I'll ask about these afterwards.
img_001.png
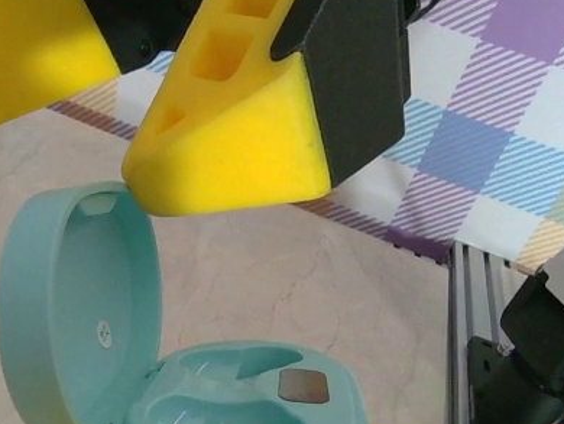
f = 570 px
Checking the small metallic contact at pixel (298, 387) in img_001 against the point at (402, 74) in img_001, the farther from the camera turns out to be the point at (402, 74) in img_001.
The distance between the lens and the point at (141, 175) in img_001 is 0.10 metres.
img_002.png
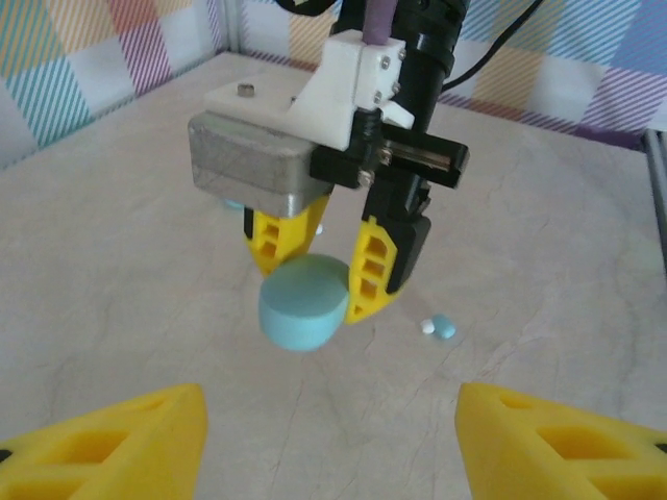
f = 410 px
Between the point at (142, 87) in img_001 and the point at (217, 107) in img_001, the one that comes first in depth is the point at (217, 107) in img_001.
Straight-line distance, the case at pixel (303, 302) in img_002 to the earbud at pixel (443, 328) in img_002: 0.18 metres.
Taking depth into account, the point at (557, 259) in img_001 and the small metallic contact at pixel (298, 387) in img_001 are 0.43 metres apart.
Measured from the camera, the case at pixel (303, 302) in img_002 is 0.19 metres away.
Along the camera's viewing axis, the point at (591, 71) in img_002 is 0.60 metres out.
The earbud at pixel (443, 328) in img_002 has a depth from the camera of 0.33 metres.
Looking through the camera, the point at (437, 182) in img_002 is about 0.18 metres away.
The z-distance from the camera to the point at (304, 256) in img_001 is 0.66 metres.
